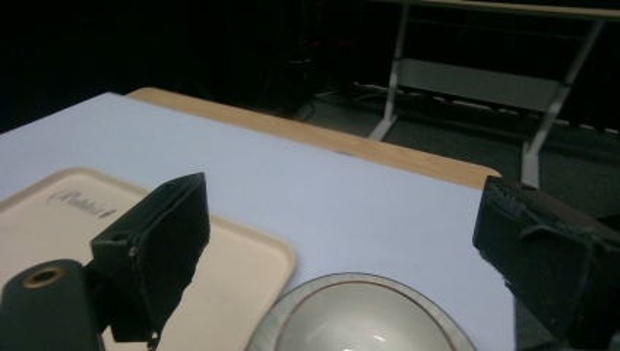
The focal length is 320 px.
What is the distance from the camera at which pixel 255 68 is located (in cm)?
164.5

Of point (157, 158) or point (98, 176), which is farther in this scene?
point (157, 158)

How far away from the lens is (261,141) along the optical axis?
54.1 cm

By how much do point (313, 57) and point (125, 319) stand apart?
212.2 cm

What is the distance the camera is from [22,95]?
83.2cm

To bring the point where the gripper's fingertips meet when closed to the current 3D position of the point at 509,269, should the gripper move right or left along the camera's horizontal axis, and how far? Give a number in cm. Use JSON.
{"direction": "right", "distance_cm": 4.1}

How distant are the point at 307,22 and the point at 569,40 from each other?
4.534 feet

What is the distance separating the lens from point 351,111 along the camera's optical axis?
1997 millimetres

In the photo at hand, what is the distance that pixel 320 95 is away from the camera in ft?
7.203

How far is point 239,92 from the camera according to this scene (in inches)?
68.39

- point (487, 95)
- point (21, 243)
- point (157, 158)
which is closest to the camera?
point (21, 243)

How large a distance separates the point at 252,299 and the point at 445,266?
0.204 m

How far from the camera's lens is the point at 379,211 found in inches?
16.03

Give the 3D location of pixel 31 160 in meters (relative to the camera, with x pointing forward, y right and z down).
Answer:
(0.488, -0.430, -0.023)

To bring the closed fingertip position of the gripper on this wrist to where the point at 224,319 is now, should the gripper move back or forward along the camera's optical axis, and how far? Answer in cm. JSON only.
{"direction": "forward", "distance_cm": 17.5}

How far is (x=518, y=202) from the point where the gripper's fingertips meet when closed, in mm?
55

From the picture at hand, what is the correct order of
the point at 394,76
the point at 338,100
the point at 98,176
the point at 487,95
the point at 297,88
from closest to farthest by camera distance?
1. the point at 98,176
2. the point at 487,95
3. the point at 394,76
4. the point at 297,88
5. the point at 338,100

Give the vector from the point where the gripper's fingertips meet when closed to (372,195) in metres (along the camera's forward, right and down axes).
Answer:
(0.319, 0.076, 0.021)

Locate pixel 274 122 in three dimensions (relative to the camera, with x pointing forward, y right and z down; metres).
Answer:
(0.631, -0.070, -0.105)

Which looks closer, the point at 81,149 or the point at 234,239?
the point at 234,239

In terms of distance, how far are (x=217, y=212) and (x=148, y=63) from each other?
115.2cm

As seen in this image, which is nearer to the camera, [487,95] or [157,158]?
[157,158]

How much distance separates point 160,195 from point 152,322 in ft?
0.094

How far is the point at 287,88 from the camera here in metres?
1.867

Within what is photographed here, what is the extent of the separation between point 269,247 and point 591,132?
2291mm

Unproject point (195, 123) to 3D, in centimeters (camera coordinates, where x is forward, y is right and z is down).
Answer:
(58.9, -21.2, -9.5)

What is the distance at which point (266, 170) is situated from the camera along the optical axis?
1.559 ft
